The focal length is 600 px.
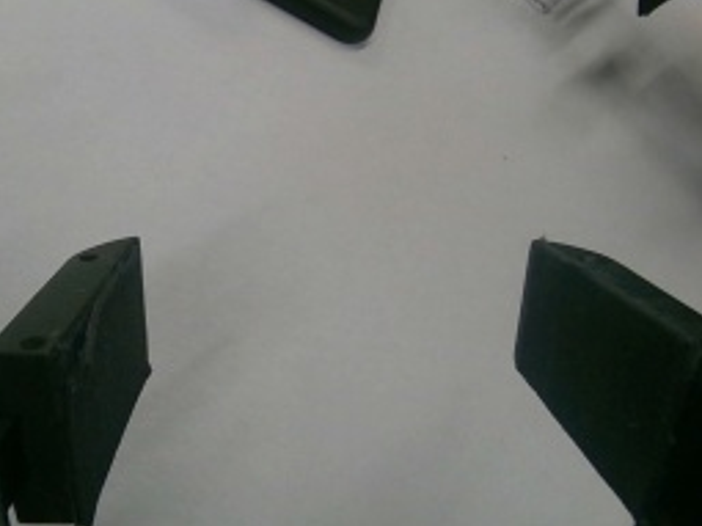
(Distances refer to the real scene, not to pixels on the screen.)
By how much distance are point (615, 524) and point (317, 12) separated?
21.3 centimetres

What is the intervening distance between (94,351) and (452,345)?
5.71 inches

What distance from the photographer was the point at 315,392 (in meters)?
0.170

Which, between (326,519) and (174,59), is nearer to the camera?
(326,519)

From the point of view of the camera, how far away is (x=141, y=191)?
17.1 cm

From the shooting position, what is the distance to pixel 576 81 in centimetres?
33.4

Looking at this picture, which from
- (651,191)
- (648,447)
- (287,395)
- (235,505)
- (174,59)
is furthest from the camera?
(651,191)

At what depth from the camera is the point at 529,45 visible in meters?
0.329

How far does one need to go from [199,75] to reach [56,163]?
0.210 ft

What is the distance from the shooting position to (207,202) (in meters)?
0.181

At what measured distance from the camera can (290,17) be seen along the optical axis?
0.796 ft

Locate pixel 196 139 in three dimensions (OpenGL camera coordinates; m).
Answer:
(-0.050, 0.040, -0.190)

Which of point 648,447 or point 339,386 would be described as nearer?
point 648,447

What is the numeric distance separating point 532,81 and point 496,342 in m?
0.158

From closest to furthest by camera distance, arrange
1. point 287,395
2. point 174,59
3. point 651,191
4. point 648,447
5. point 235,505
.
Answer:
1. point 648,447
2. point 235,505
3. point 287,395
4. point 174,59
5. point 651,191

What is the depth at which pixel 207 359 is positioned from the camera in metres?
0.157

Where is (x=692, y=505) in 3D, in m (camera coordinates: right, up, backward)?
(0.042, -0.030, -0.080)

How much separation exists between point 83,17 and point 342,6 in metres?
0.104

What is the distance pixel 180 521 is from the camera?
0.135m

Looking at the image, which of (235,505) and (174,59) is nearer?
(235,505)

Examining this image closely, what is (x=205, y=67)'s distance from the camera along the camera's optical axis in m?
0.207

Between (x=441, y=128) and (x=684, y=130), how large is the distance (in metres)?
0.188

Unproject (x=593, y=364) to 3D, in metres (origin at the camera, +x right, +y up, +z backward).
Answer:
(0.035, -0.015, -0.091)
